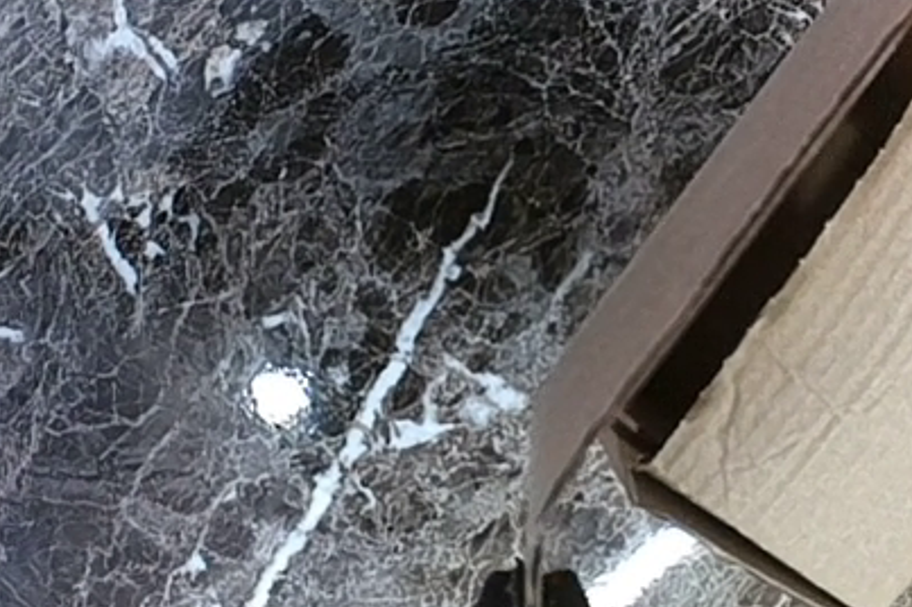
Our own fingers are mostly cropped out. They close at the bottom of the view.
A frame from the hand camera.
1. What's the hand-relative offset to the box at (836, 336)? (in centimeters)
4.9 to the right, 1.6 up and 3.8 forward
